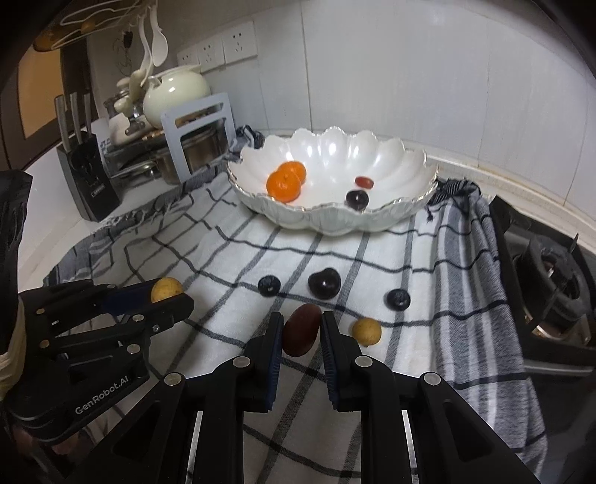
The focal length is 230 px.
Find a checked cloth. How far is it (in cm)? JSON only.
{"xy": [195, 234], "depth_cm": 29.1}
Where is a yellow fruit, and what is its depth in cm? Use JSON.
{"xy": [166, 288], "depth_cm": 13.9}
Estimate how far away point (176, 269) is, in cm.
24.5
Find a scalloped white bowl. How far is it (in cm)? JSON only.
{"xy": [334, 157], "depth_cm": 38.3}
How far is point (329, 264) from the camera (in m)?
0.235
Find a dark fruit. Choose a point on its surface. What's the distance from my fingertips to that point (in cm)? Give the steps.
Where the fingertips would meet: pixel (303, 318), depth ≈ 12.9 cm
Dark fruit: pixel (326, 283), depth ≈ 19.4 cm
Ahead = object depth − fingertip depth = 19.4 − 12.9 = 6.5 cm
Right of the fingertips ≈ 2.0 cm
Down from the fingertips ≈ -1.3 cm
Distance = √(ahead² + right² + down²) = √(6.5² + 2.0² + (-1.3)²) = 6.9 cm
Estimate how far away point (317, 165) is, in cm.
38.1
